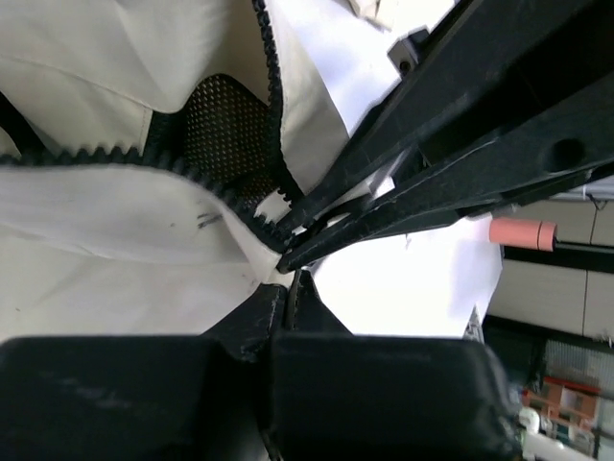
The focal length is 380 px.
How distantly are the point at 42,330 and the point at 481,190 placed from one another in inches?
9.54

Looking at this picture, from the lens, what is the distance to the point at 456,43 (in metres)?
0.090

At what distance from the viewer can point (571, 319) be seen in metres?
3.170

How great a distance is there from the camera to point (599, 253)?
289.4cm

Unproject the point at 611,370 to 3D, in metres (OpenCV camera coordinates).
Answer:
(2.518, 1.125, 3.084)

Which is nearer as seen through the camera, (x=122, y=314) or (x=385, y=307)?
(x=122, y=314)

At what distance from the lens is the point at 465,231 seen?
78.4 cm

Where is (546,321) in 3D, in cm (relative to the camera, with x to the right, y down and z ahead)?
(213.0, 77.6, 332.0)

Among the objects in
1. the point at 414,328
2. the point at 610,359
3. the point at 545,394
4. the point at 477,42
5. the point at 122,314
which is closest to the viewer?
the point at 477,42

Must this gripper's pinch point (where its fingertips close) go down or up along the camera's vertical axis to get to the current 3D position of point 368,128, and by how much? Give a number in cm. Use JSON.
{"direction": "up", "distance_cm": 4.7}

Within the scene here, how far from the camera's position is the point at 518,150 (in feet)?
0.308

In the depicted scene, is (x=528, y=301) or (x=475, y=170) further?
(x=528, y=301)

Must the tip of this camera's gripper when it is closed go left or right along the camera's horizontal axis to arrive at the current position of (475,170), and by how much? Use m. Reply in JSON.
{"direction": "right", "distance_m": 0.050}

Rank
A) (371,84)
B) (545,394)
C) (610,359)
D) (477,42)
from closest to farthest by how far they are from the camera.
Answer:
(477,42), (371,84), (610,359), (545,394)

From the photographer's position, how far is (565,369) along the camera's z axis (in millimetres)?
3318

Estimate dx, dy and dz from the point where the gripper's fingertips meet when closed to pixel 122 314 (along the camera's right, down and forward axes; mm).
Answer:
(-118, 38, 103)

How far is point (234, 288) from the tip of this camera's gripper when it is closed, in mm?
185

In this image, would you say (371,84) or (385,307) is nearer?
(371,84)

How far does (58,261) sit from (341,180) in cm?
19.2

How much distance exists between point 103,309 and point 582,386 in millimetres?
4149

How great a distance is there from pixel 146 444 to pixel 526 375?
4.243 metres

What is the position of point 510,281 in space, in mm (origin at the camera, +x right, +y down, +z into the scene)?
(1866, 438, 3426)

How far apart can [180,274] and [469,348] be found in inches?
10.76

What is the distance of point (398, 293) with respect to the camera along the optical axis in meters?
0.573

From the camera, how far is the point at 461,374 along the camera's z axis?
0.032m

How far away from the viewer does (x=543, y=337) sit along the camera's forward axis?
11.182 ft

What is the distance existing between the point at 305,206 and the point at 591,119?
77 millimetres
